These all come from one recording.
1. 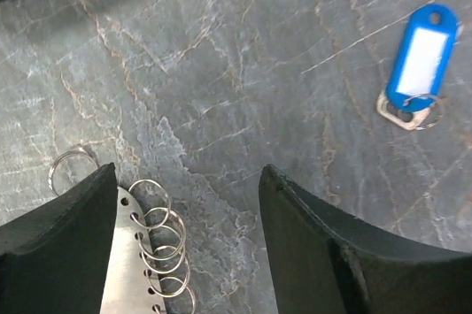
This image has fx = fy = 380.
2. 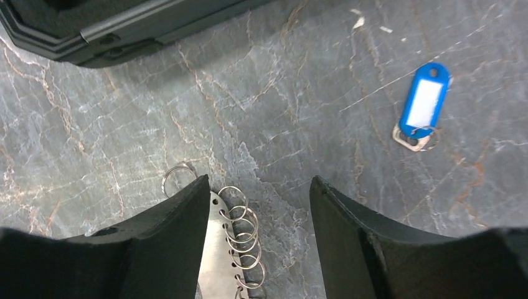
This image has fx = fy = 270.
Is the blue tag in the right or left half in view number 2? right
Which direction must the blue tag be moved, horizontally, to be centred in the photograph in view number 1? left
